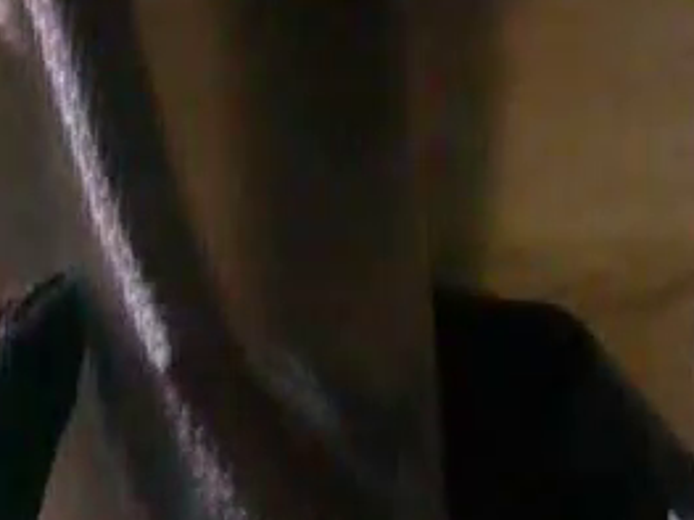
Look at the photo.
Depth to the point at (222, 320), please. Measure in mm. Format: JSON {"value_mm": 132}
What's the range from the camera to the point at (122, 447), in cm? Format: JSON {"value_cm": 13.4}
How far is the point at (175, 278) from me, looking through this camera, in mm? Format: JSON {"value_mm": 130}
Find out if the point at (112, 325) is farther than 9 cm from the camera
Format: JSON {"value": true}
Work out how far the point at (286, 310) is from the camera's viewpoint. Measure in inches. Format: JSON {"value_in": 5.2}
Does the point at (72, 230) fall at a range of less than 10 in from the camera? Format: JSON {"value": true}
